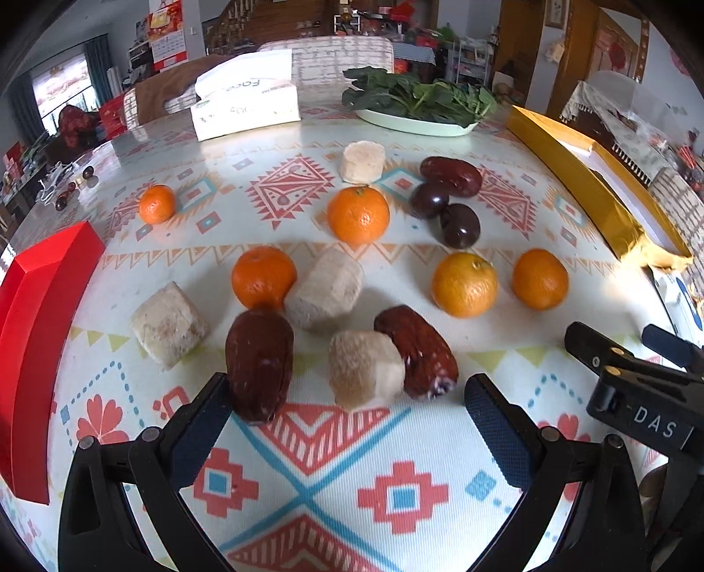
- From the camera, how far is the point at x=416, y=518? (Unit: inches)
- 3.2 in.
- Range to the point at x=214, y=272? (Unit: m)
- 0.151 m.
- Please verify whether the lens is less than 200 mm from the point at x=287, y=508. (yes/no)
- Yes.
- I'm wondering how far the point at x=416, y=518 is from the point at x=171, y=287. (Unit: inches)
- 5.7 in.
